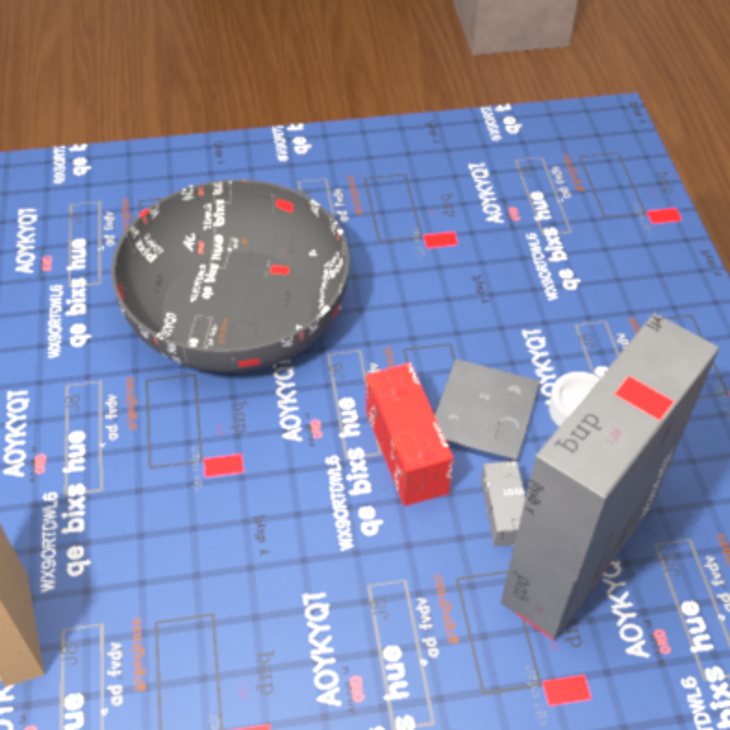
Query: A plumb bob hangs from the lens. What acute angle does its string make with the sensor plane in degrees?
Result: 52°
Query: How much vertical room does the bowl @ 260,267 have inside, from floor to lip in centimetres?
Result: 5.0 cm
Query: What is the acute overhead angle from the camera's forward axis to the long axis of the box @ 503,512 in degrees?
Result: 6°
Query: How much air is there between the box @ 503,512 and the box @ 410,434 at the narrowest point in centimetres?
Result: 2.4 cm
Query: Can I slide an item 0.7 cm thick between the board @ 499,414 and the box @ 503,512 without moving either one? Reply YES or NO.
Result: YES
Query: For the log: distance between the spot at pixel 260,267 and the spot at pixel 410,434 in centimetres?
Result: 22.1 cm
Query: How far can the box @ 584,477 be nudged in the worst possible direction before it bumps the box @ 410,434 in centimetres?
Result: 7.3 cm
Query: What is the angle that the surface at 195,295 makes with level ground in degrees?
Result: 0°
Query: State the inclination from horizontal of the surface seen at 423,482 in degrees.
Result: 90°
